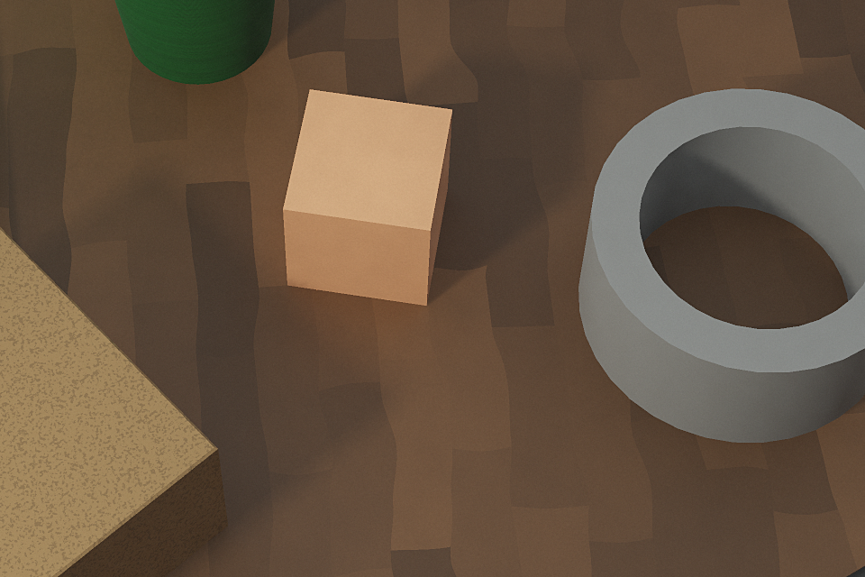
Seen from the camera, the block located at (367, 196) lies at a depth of 0.697 metres.
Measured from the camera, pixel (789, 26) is 0.796 metres away.
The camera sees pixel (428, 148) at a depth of 0.707 metres.
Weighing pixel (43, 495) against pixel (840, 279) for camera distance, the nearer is pixel (43, 495).
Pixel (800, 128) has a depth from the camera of 0.714 metres.
